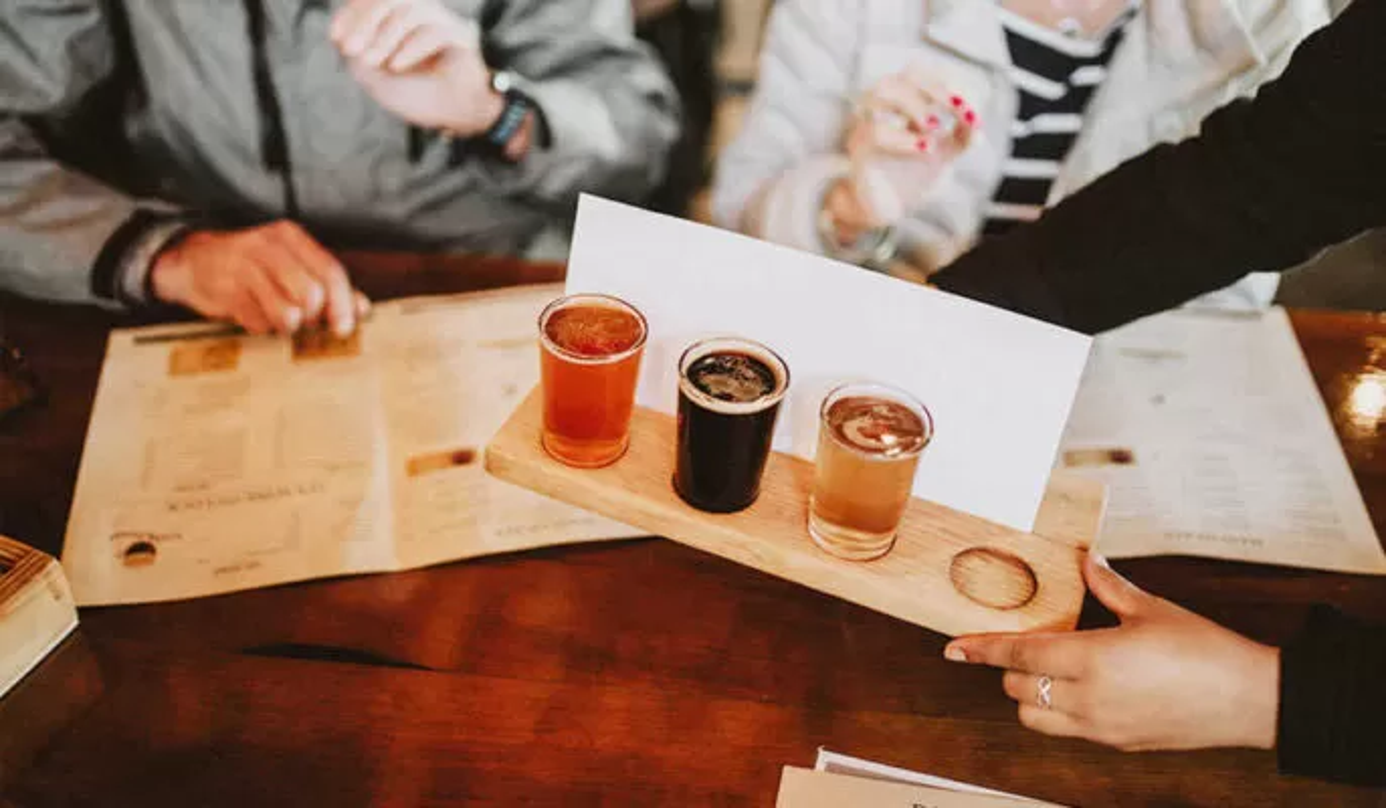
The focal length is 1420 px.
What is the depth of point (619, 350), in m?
0.77
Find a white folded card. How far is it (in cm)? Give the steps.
Position in the image: (847, 342)
Edge pixels: (576, 237), (1061, 431)
Apparent size = √((1061 − 576)² + (431 − 237)²) = 522 px
Real size ≈ 28.5 cm
Distance = focal length × real size ÷ apparent size = 1420 × 28.5 ÷ 522 = 77.5 cm
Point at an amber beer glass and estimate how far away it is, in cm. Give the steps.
Position in the image: (865, 467)
Edge pixels: (845, 556), (883, 386)
Apparent size = √((883 − 845)² + (556 − 386)²) = 174 px
Real size ≈ 9.2 cm
Distance = focal length × real size ÷ apparent size = 1420 × 9.2 ÷ 174 = 75.1 cm
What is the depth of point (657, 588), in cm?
83.5
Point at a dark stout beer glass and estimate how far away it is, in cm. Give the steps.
Position in the image: (726, 421)
Edge pixels: (712, 512), (740, 340)
Apparent size = √((740 − 712)² + (512 − 340)²) = 174 px
Real size ≈ 9.3 cm
Distance = focal length × real size ÷ apparent size = 1420 × 9.3 ÷ 174 = 75.9 cm
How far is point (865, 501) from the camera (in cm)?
75.5
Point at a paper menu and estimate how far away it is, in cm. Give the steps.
Position in the image: (310, 453)
Edge pixels: (75, 497), (528, 392)
Apparent size = √((528 − 75)² + (497 − 392)²) = 465 px
Real size ≈ 29.5 cm
Distance = focal length × real size ÷ apparent size = 1420 × 29.5 ÷ 465 = 90.1 cm
